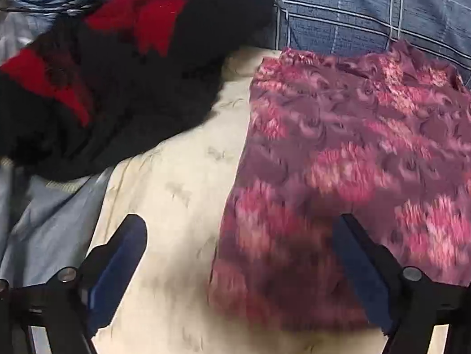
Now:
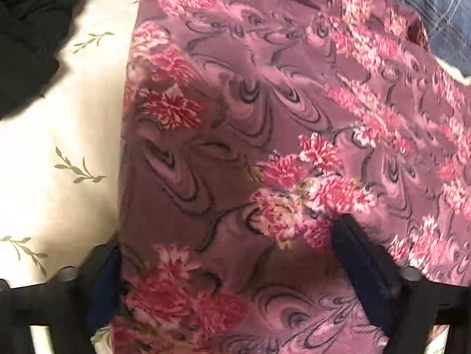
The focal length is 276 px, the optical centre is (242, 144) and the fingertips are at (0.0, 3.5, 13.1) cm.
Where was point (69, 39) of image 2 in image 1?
[216, 101]
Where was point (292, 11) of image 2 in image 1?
[348, 80]
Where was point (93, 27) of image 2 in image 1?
[229, 96]
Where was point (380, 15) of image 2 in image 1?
[411, 72]
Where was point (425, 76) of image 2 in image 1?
[458, 110]
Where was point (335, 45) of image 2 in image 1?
[378, 99]
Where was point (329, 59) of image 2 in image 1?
[372, 107]
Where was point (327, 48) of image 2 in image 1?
[371, 101]
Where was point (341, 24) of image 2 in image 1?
[381, 86]
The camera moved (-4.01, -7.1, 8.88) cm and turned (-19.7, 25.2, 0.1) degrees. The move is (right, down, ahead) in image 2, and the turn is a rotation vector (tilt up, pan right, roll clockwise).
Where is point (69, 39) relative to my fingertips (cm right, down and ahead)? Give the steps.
Same point in image 1: (216, 101)
Lens distortion: too large to triangulate
Estimated depth ≈ 14.1 cm
Right of the camera ≈ -11.1 cm
Down from the camera ≈ -6.7 cm
Offset = (right, down, depth) - fingertips = (-11.1, -6.7, 14.1) - (0.0, 3.5, 13.1) = (-11.1, -10.2, 1.0) cm
Between the fingers? no
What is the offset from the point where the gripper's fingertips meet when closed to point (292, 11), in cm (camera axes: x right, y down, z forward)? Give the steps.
Same point in image 1: (348, 80)
Lens distortion: too large to triangulate
Estimated depth ≈ 18.5 cm
Right of the camera ≈ 3.7 cm
Down from the camera ≈ -9.9 cm
Offset = (right, down, depth) - fingertips = (3.7, -9.9, 18.5) - (0.0, 3.5, 13.1) = (3.7, -13.4, 5.4) cm
Between the fingers? no
